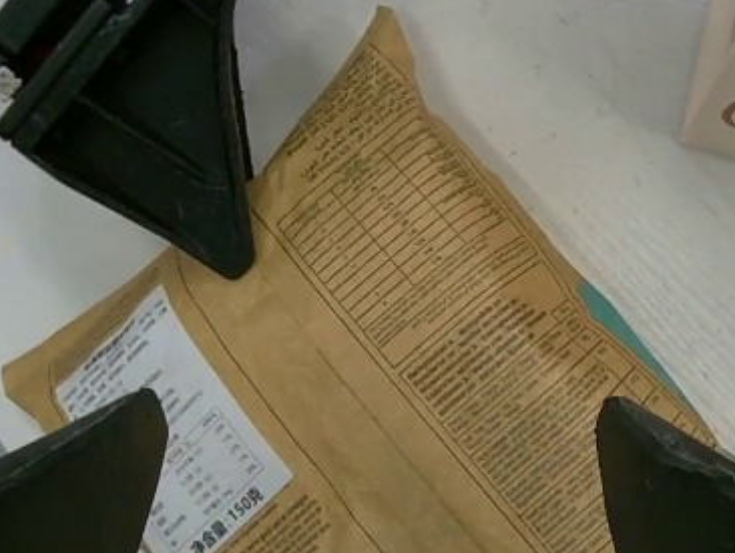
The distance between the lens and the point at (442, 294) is 24.6 centimetres.
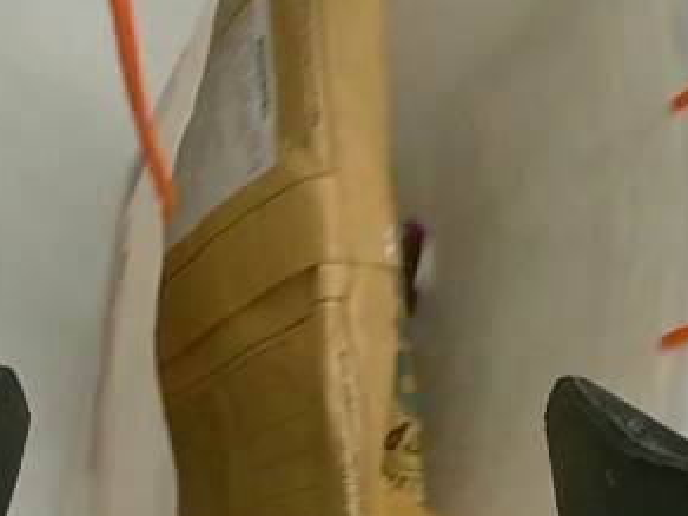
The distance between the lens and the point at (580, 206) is 31.5 centimetres.
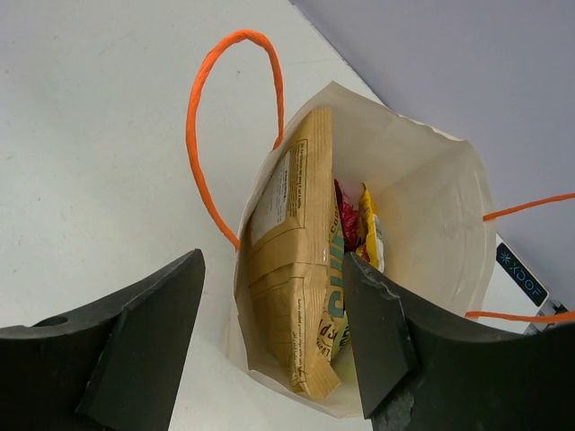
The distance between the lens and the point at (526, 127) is 44.5 centimetres.
